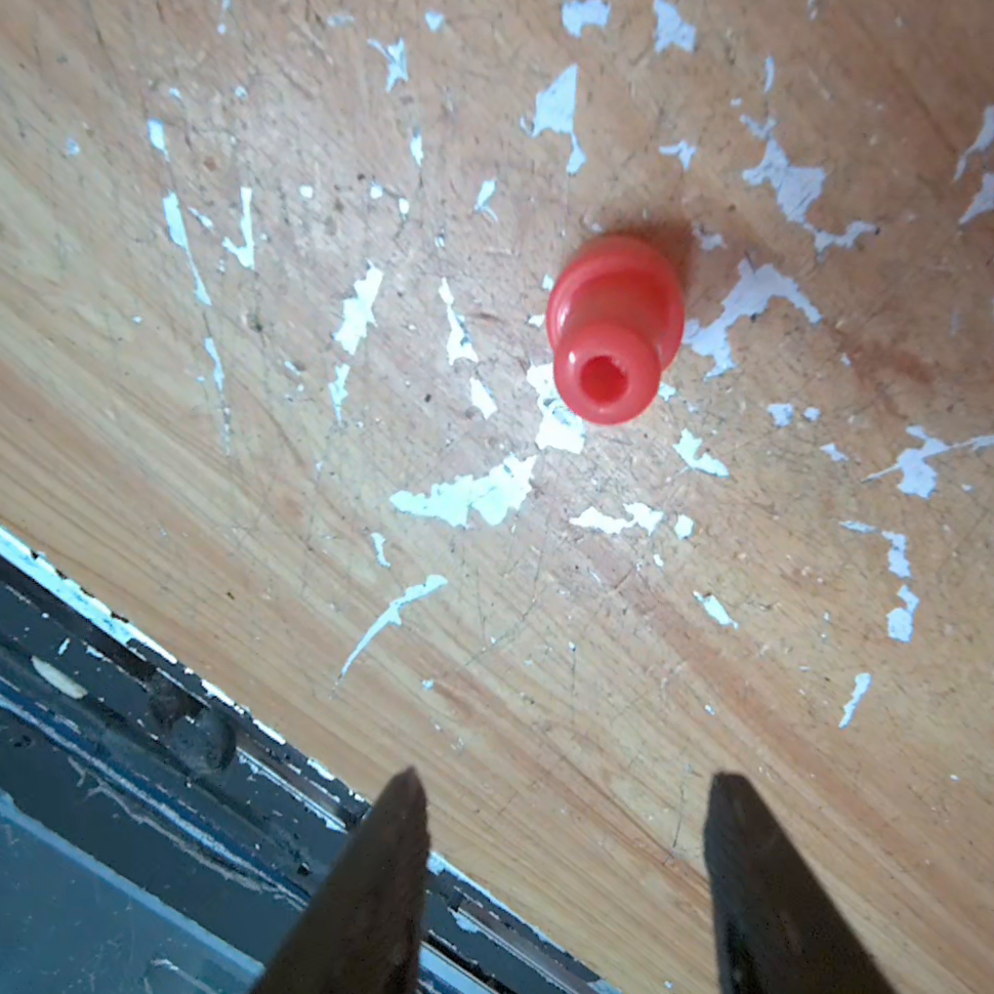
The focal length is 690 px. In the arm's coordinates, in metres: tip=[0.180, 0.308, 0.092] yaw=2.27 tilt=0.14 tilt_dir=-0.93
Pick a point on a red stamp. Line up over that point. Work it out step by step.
Red stamp: pixel (612, 326)
Spot straight below the gripper: (622, 501)
Offset right in the image: about -0.001 m
Offset up in the image: about 0.052 m
Image right, in the arm's axes = (cos(yaw), sin(yaw)) = (cos(2.27), sin(2.27)) = (-0.644, 0.765)
Image up, in the arm's axes = (-sin(yaw), cos(yaw)) = (-0.765, -0.644)
Move = offset right * image right + offset up * image up = -0.001 * (-0.644, 0.765) + 0.052 * (-0.765, -0.644) = (-0.039, -0.034) m
Goal = tip + move = (0.180, 0.308) + (-0.039, -0.034) = (0.141, 0.274) m
Length of the move = sqrt((-0.039)^2 + (-0.034)^2) = 0.052 m
Already lined up (within 0.02 m)? 0.052 >= 0.02, so no
